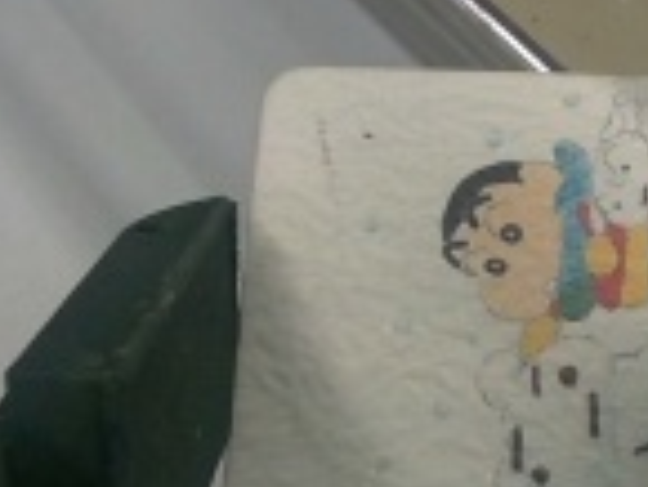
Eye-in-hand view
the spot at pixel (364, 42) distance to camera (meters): 0.24
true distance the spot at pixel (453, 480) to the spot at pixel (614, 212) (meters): 0.03
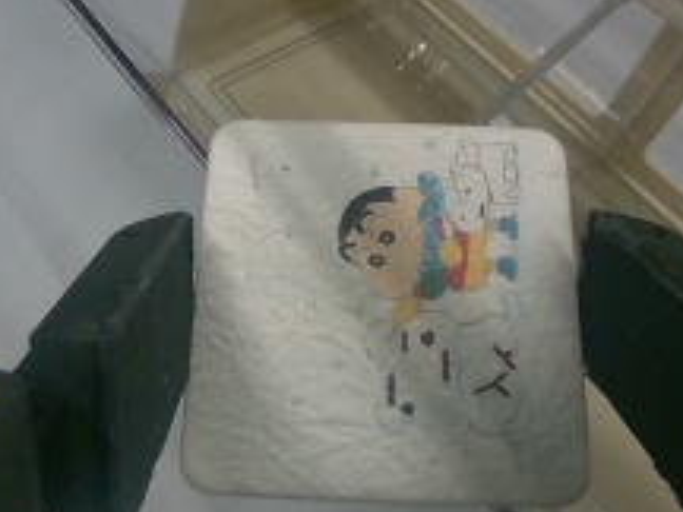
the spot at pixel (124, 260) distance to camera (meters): 0.08
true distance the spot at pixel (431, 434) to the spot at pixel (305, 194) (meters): 0.03
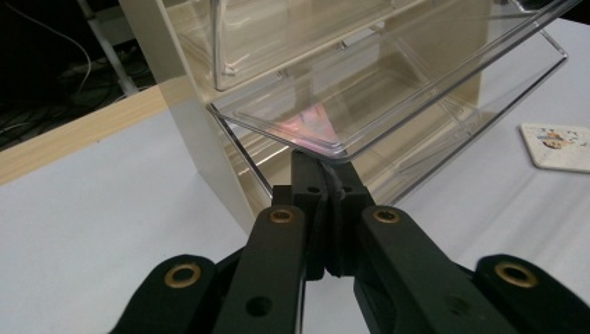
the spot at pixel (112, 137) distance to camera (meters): 0.34
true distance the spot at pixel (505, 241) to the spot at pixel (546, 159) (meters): 0.10
